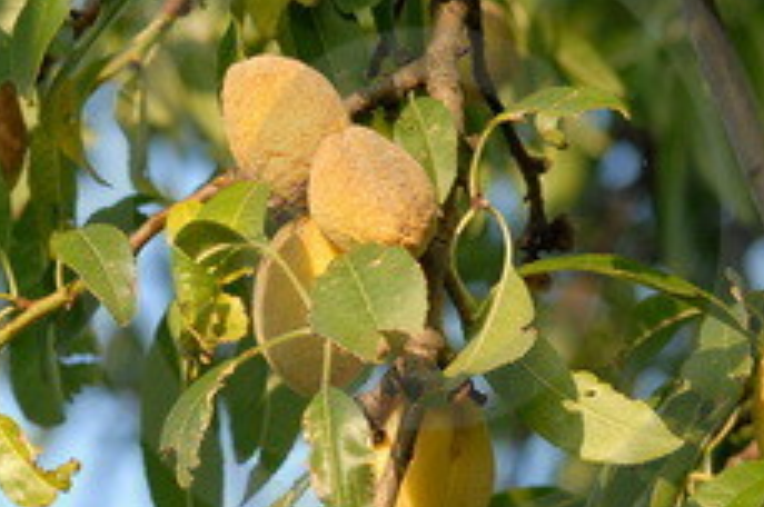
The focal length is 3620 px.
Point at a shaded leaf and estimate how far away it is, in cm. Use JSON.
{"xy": [582, 411], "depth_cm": 75.1}
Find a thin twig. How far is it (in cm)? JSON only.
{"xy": [718, 48], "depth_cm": 94.1}
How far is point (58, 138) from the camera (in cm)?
84.2
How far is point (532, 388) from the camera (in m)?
0.76
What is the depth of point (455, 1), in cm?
82.0
